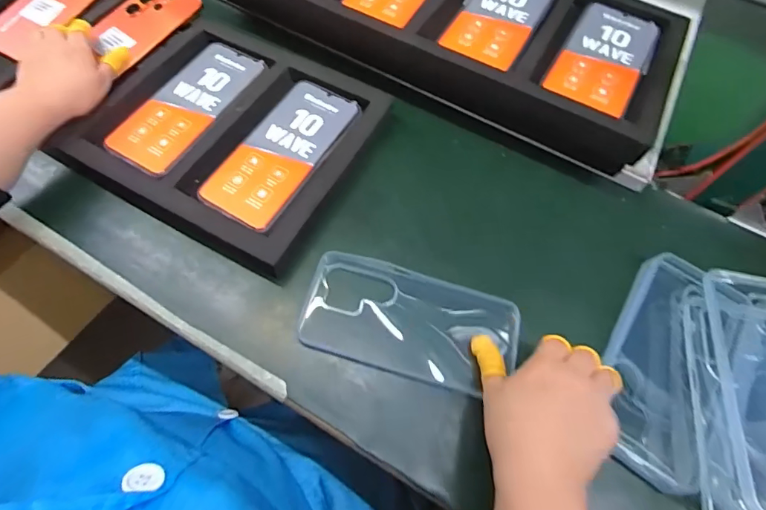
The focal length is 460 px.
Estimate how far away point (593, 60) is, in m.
0.456
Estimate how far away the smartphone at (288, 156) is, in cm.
44.4
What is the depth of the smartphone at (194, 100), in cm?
47.3
